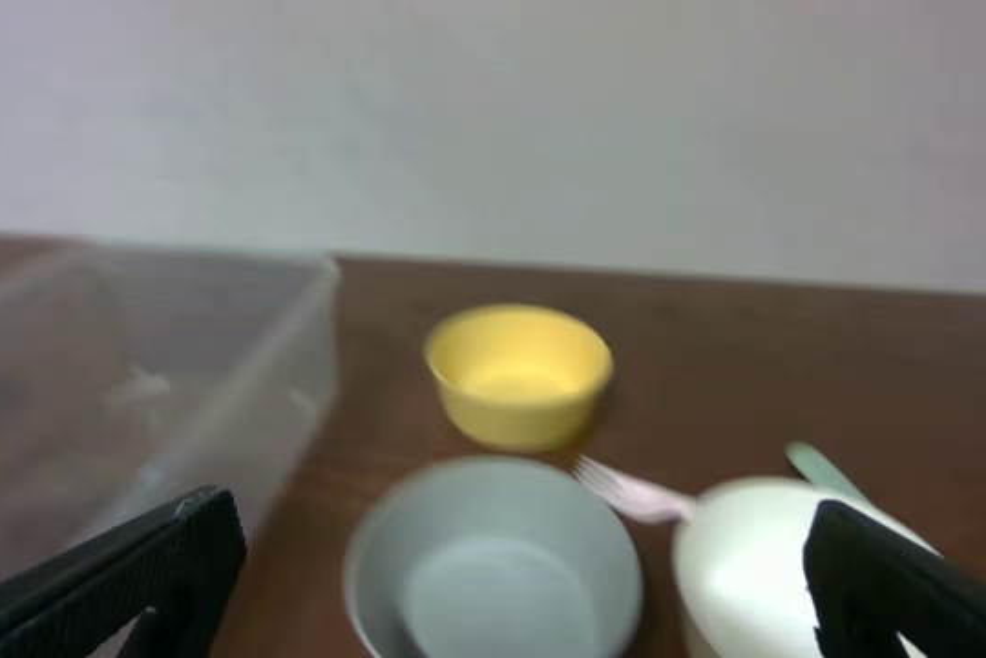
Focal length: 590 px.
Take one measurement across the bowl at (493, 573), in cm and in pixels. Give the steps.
True span ≈ 12.4 cm
Edges: (347, 557), (636, 557)
Span in pixels = 636 − 347 = 289 px
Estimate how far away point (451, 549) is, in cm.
29.9
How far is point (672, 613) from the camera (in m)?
0.277
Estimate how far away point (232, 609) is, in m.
0.270
